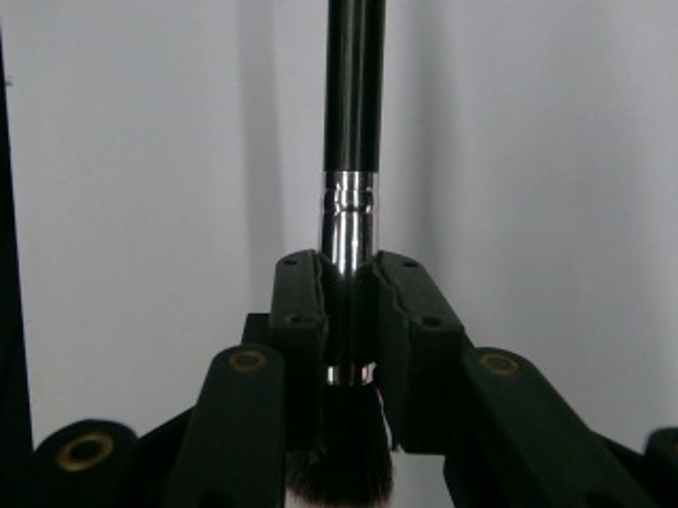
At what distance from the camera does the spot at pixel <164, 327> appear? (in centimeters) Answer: 16.0 cm
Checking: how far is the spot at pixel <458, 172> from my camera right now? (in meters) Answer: 0.168 m
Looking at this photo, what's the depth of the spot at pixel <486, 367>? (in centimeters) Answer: 7.0 cm
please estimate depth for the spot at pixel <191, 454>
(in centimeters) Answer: 5.0 cm
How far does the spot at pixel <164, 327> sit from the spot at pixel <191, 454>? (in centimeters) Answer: 11.9 cm
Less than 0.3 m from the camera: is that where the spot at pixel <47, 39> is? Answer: yes
